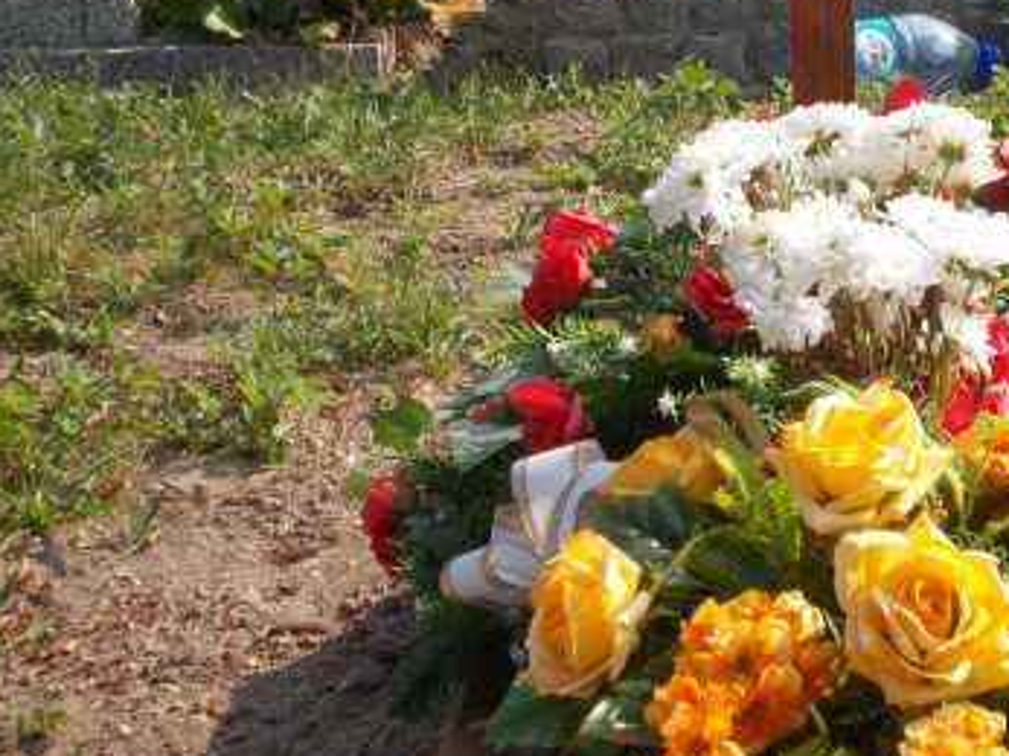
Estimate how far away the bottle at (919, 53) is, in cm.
490.3
